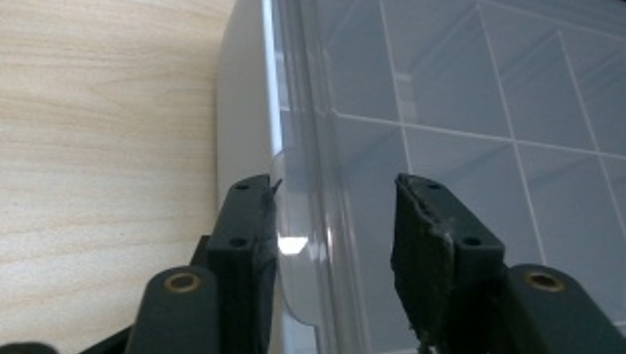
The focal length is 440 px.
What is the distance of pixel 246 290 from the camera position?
0.239 ft

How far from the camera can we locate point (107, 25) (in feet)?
0.62

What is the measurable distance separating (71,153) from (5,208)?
0.03 meters

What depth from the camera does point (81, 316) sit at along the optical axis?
0.493ft

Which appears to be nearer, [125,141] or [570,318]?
[570,318]

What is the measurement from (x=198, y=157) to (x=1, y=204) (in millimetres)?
74

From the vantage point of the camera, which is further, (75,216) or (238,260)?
(75,216)

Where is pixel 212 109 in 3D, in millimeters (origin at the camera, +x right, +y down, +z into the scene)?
(-46, -31, 200)

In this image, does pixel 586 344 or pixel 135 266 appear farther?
pixel 135 266

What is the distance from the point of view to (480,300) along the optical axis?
0.07m

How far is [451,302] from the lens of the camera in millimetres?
74

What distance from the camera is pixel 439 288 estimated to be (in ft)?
0.25

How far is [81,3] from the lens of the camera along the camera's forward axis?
189mm

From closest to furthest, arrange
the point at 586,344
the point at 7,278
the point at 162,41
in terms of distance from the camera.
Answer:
1. the point at 586,344
2. the point at 7,278
3. the point at 162,41

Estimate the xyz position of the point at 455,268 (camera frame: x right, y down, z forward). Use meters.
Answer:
(0.023, 0.015, 0.072)

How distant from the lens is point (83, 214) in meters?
0.16

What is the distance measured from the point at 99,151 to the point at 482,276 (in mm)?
152

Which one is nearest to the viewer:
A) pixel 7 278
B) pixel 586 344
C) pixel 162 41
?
pixel 586 344

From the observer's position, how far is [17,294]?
0.472 feet

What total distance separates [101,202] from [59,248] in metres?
0.02

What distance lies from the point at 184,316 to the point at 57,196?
126 millimetres

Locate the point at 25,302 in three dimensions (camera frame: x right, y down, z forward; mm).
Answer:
(-98, 43, 144)

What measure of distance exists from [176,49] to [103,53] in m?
0.03
